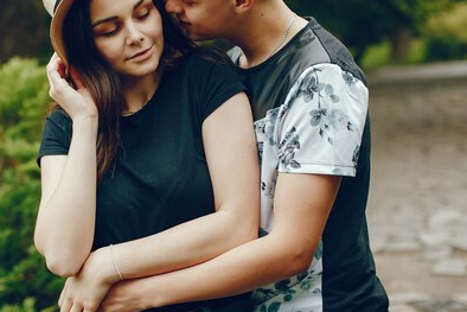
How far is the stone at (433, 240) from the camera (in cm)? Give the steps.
Edges: (418, 239), (451, 239)
Physical size ≈ 28.3 cm
Apparent size = 451 − 418 = 33 px
Focal length ≈ 700 px
Distance from the camera = focal length × physical size / apparent size = 700 × 28.3 / 33 = 600.3 cm
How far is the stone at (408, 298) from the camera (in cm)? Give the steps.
Edges: (389, 300), (432, 296)
Physical size ≈ 28.2 cm
Apparent size = √((432 − 389)² + (300 − 296)²) = 43 px
Distance from the camera = focal length × physical size / apparent size = 700 × 28.2 / 43 = 459.1 cm
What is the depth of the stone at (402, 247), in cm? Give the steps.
Edges: (384, 247), (421, 247)
Physical size ≈ 32.0 cm
Apparent size = 421 − 384 = 37 px
Distance from the camera = focal length × physical size / apparent size = 700 × 32.0 / 37 = 605.4 cm
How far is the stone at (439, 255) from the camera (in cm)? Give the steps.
Edges: (422, 257), (452, 251)
Physical size ≈ 24.6 cm
Apparent size = √((452 − 422)² + (257 − 251)²) = 31 px
Distance from the camera = focal length × physical size / apparent size = 700 × 24.6 / 31 = 555.5 cm
